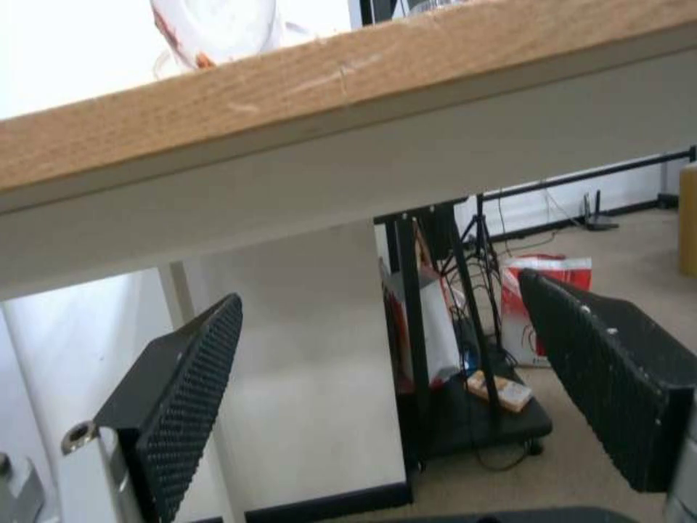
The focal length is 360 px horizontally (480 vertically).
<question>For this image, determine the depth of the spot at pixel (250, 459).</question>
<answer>Roughly 94.9 centimeters</answer>
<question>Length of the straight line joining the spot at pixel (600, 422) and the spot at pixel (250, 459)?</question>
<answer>Roughly 98.9 centimeters</answer>
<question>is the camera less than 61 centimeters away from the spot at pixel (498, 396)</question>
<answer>No</answer>
